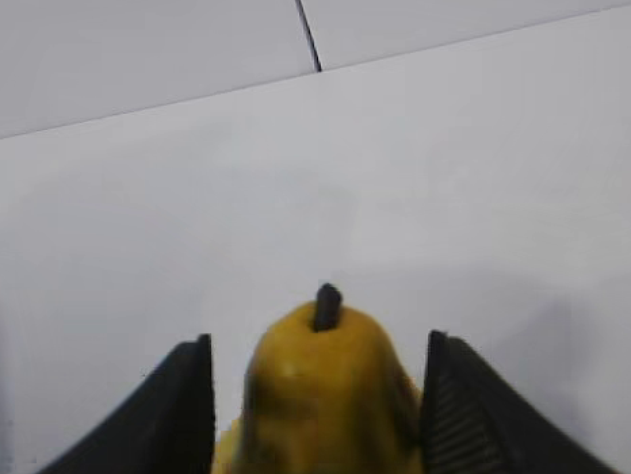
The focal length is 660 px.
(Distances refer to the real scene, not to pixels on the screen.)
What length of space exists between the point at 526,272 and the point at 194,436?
156 mm

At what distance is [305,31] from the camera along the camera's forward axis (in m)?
0.38

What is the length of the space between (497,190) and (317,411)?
0.602 feet

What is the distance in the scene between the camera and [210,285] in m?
0.27

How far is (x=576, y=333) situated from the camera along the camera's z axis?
205 mm

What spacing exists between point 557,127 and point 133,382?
0.20 meters

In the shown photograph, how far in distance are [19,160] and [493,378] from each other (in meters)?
0.39

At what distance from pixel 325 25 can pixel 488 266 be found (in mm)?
192

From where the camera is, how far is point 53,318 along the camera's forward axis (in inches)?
11.27

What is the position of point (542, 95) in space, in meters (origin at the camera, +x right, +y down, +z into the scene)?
(0.104, -0.065, 0.304)

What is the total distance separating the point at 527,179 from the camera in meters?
0.27

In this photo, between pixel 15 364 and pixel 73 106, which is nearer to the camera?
pixel 15 364

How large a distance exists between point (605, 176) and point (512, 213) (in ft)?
0.12

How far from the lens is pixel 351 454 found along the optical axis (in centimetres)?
10.3

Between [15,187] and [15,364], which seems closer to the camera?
[15,364]

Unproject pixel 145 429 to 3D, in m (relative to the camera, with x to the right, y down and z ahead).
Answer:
(-0.022, 0.025, 0.086)

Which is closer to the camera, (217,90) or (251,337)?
(251,337)

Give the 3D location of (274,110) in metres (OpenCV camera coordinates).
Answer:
(-0.023, -0.070, 0.369)

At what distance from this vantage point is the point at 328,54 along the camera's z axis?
381 mm

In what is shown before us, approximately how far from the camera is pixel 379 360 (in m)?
0.11

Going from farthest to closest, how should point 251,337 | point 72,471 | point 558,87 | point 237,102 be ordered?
point 237,102
point 558,87
point 251,337
point 72,471

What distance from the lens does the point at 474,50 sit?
354 millimetres

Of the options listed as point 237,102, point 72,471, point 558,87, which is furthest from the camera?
point 237,102
